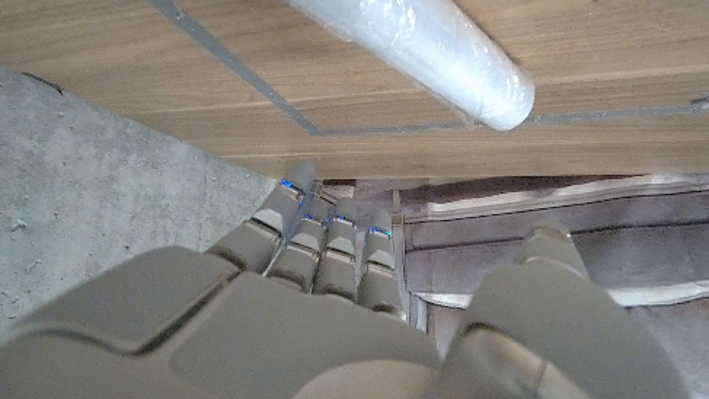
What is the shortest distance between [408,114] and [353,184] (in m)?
0.357

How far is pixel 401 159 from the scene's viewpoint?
1.785 feet

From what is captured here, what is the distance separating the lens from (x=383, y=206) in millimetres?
688

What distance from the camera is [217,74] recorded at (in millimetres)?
332

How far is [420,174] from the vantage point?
0.617m

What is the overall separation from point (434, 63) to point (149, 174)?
1.504 ft

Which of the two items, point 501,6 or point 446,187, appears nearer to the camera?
point 501,6

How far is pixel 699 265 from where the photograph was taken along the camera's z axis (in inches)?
17.94

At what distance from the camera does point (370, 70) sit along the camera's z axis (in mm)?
295

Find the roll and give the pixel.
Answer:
(393, 29)

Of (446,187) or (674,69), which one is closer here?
(674,69)

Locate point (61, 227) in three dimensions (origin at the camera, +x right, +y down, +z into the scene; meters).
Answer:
(-0.327, 0.032, 0.408)

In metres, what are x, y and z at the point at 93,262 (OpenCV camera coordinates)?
(-0.318, 0.075, 0.439)

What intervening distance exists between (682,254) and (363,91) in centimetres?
57.7

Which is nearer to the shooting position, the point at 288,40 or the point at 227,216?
the point at 288,40

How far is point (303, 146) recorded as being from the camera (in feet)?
1.699

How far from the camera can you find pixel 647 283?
473mm

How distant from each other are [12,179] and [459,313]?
646mm
